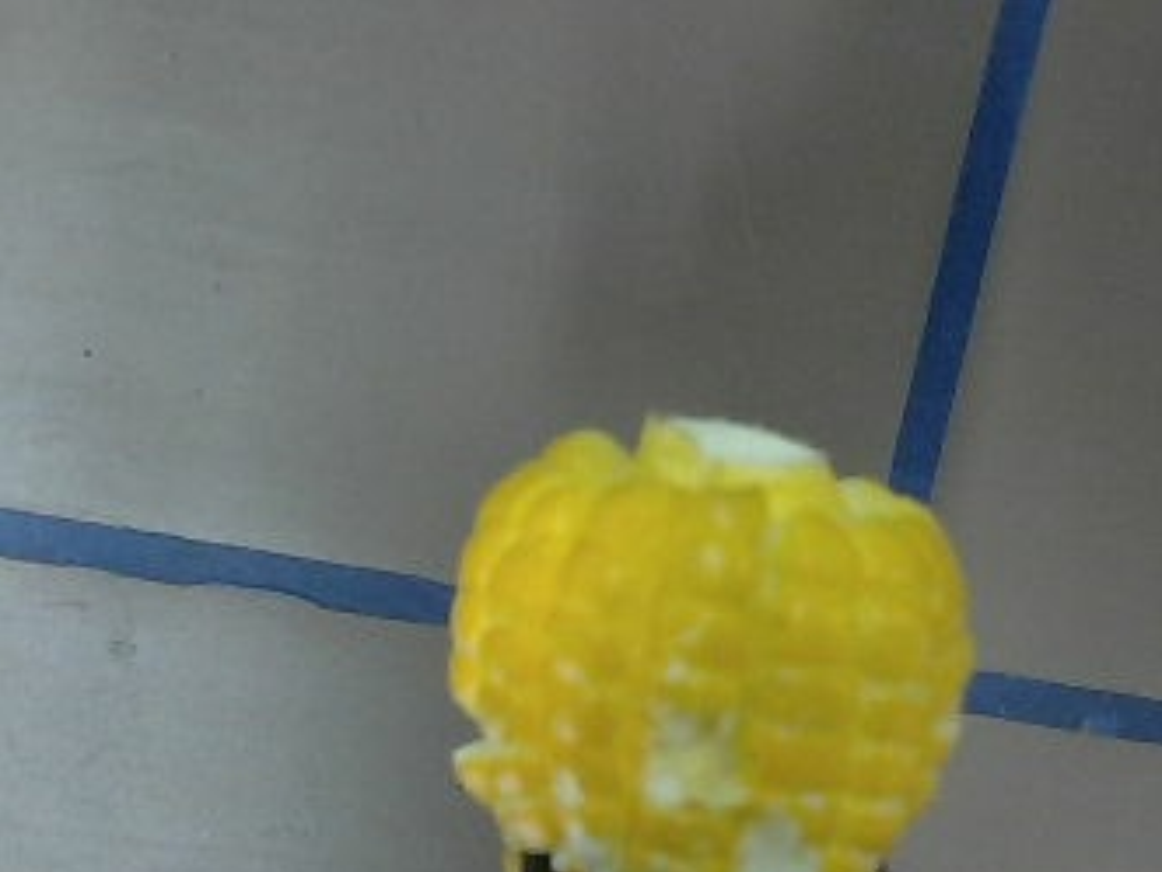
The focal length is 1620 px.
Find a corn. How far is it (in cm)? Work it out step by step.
Location: (708, 667)
Edge pixels: (474, 796), (929, 796)
Span in pixels = 929 − 474 = 455 px
True span ≈ 3.9 cm
Distance from the camera = focal length × true span / span in pixels = 1620 × 3.9 / 455 = 13.9 cm
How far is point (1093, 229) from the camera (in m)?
0.34
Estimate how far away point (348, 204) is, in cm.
32.8
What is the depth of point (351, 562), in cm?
33.9
